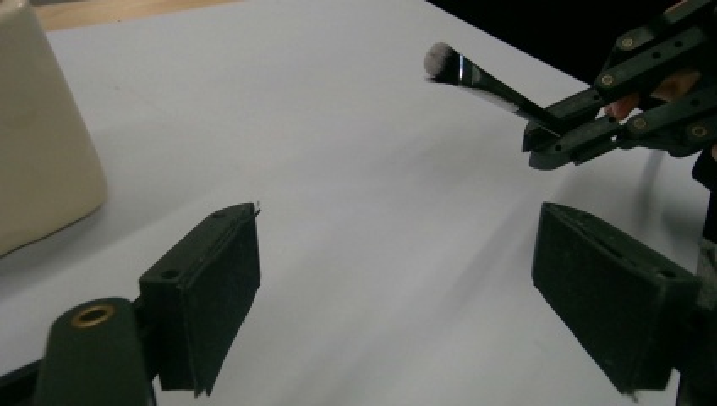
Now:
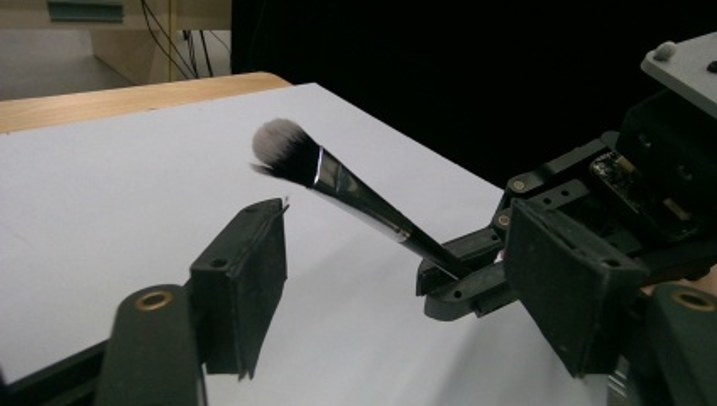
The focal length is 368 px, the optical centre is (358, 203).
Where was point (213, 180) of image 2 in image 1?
[299, 63]
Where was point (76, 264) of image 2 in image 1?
[197, 126]
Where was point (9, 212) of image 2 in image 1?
[135, 84]
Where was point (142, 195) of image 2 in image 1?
[239, 74]
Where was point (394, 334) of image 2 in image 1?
[482, 197]
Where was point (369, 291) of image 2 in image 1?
[456, 162]
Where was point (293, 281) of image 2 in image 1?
[384, 149]
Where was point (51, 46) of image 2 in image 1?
out of view
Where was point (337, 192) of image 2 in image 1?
on the gripper
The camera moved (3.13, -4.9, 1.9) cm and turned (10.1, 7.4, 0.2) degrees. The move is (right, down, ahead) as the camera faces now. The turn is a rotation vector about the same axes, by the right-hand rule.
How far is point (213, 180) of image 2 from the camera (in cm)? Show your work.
In image 1: (299, 63)
Lens distortion: small
Without the rotation = (299, 63) rotated by (-10.1, -7.4, -0.2) degrees = (253, 131)
Parallax in y = 131 - 180 = -49 px
Pixels from centre = 131 - 203 = -72 px
Depth = (focal length × move down - pixels from centre × move ahead) / parallax = (368 × (-4.9) - (-72) × 1.9) / (-49) = (-1803.2 - (-136.8)) / (-49) = -1666.4 / (-49) = 34.0 cm
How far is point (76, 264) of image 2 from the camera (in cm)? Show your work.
In image 1: (197, 126)
Lens distortion: small
Without the rotation = (197, 126) rotated by (-10.1, -7.4, -0.2) degrees = (141, 190)
Parallax in y = 190 - 264 = -74 px
Pixels from centre = 190 - 203 = -13 px
Depth = (focal length × move down - pixels from centre × move ahead) / parallax = (368 × (-4.9) - (-13) × 1.9) / (-74) = (-1803.2 - (-24.7)) / (-74) = -1778.5 / (-74) = 24.0 cm
